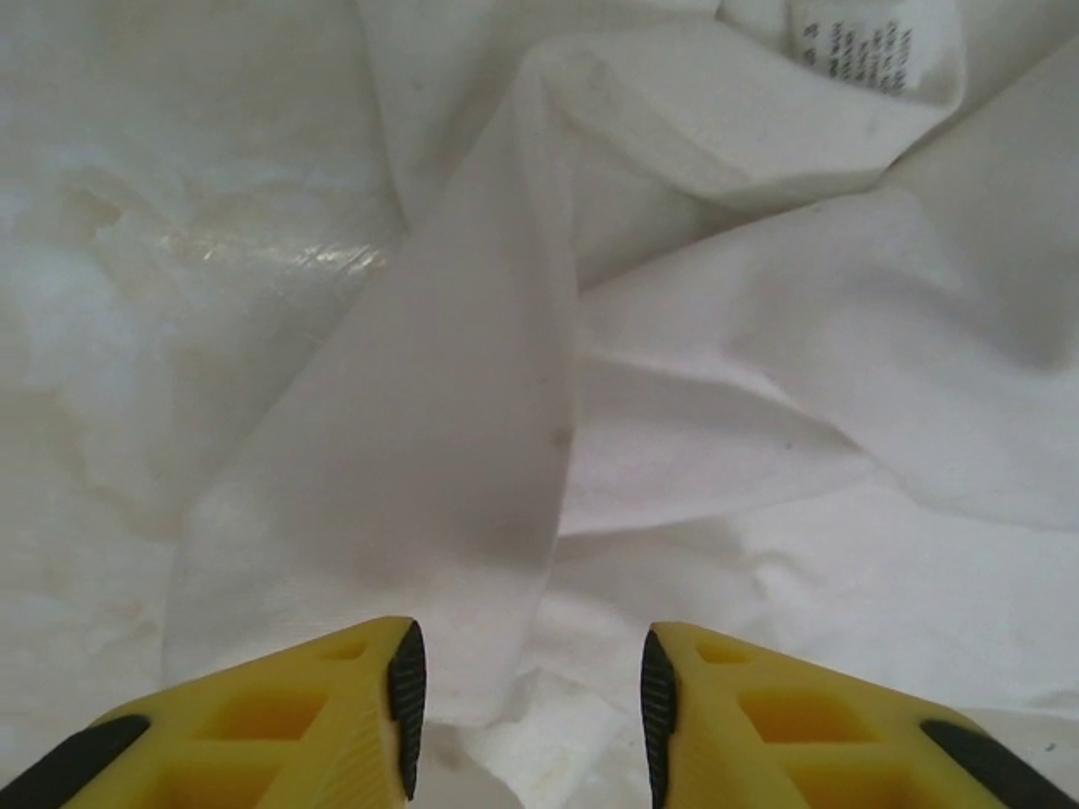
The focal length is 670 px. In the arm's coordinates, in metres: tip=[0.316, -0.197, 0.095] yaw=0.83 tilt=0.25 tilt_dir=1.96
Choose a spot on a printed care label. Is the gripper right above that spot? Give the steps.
Printed care label: at (860, 42)
Where the gripper would land: (499, 474)
Error right in the image ≈ 0.081 m
Error up in the image ≈ 0.101 m
Image right, in the arm's axes = (cos(yaw), sin(yaw)) = (cos(0.83), sin(0.83)) = (0.675, 0.738)
Image up, in the arm's axes = (-sin(yaw), cos(yaw)) = (-0.738, 0.675)
Move = error right × image right + error up × image up = 0.081 × (0.675, 0.738) + 0.101 × (-0.738, 0.675) = (-0.020, 0.128) m
New position = tip + move = (0.316, -0.197) + (-0.020, 0.128) = (0.296, -0.069) m
Length of the move = √((-0.020)² + 0.128²) = 0.130 m
Lined up (within 0.02 m)? 0.130 ≥ 0.02, so no
